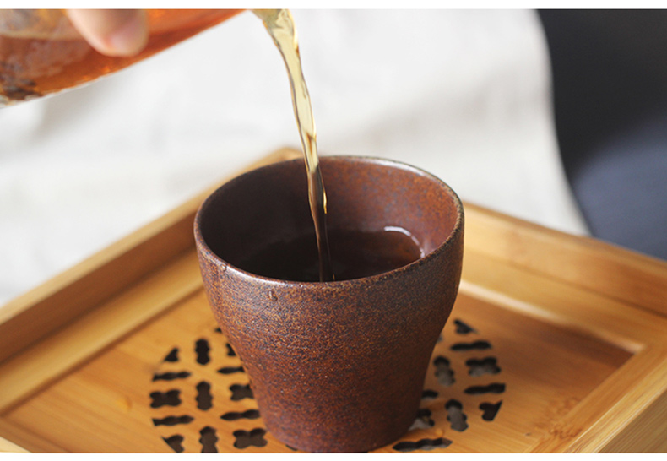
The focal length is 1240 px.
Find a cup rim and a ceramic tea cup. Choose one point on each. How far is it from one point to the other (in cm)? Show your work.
Cup rim: pixel (351, 281), depth ≈ 32.8 cm
Ceramic tea cup: pixel (333, 323), depth ≈ 33.2 cm
Offset in the image plane ≈ 1.2 cm
Depth offset = 33.2 - 32.8 = 0.4 cm
Distance = √(offset in the image plane² + depth offset²) = √(1.2² + 0.4²) = 1.3 cm
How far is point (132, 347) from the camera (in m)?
0.422
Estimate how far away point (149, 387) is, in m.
0.404
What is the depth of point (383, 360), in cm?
34.4
